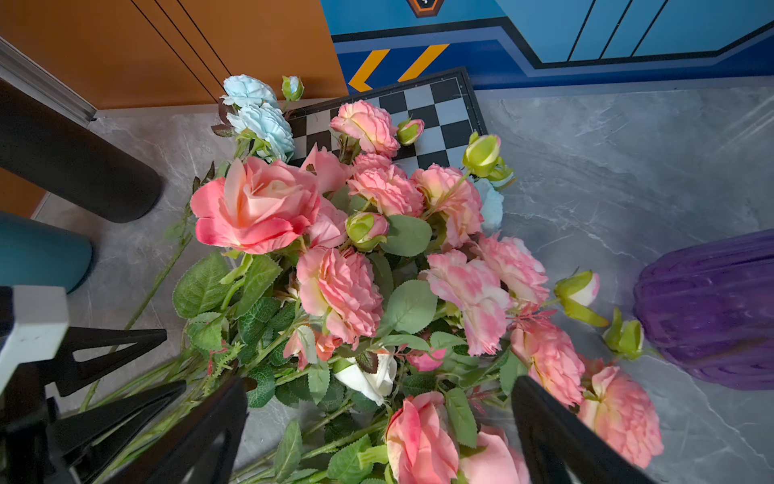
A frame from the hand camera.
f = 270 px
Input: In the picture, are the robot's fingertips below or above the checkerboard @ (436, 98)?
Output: The robot's fingertips appear below the checkerboard @ (436, 98) in the picture.
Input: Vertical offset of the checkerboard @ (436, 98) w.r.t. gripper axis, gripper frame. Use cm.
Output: Move 8.0 cm up.
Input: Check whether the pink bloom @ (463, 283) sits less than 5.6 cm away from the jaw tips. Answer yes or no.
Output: No
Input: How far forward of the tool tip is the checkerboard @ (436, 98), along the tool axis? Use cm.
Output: Close to 33.5 cm.
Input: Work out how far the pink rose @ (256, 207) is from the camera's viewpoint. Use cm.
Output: 14.6 cm from the camera.
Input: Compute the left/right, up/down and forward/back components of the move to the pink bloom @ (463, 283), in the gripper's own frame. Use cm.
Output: Go 5.7 cm to the right, 2.1 cm down and 9.0 cm forward.
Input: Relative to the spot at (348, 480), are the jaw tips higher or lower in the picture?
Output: The jaw tips are higher in the picture.
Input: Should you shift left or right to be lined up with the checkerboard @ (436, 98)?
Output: The answer is right.
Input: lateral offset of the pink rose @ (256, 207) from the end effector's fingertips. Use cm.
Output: Estimate: 6.7 cm to the left.
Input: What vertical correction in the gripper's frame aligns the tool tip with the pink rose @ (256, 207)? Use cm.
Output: The up/down offset of the pink rose @ (256, 207) from the tool axis, in the gripper's frame, is 3.5 cm up.
